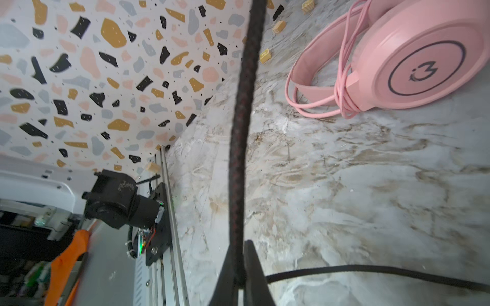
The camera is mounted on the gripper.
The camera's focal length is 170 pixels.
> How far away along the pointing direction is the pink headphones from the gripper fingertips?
roughly 10.4 centimeters
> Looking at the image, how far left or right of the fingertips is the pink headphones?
15.7 centimeters right
